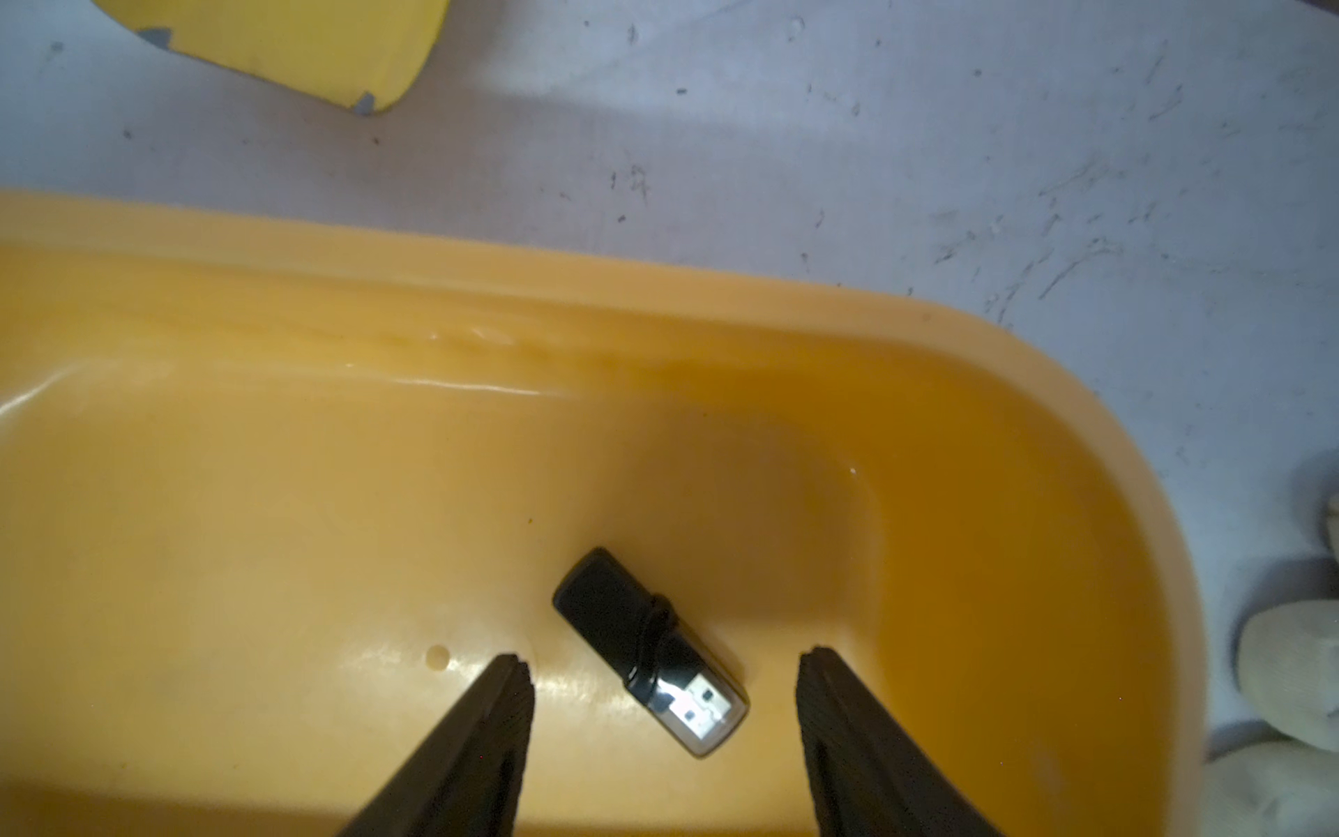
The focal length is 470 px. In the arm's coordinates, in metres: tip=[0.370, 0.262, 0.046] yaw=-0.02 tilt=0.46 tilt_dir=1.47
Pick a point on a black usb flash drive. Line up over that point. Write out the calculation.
Black usb flash drive: pixel (639, 638)
Where the gripper would land: (661, 638)
Offset right in the picture ≈ -0.006 m
Offset up in the picture ≈ 0.000 m
Picture right, in the arm's axes = (cos(yaw), sin(yaw)) = (cos(-0.02), sin(-0.02)) = (1.000, -0.020)
Picture up, in the arm's axes = (-sin(yaw), cos(yaw)) = (0.020, 1.000)
Move = offset right × picture right + offset up × picture up = -0.006 × (1.000, -0.020) + 0.000 × (0.020, 1.000) = (-0.006, 0.000) m
Goal = tip + move = (0.370, 0.262) + (-0.006, 0.000) = (0.364, 0.262) m
Length of the move = √((-0.006)² + 0.000²) = 0.006 m
Lined up already (within 0.02 m)? 0.006 < 0.02, so yes
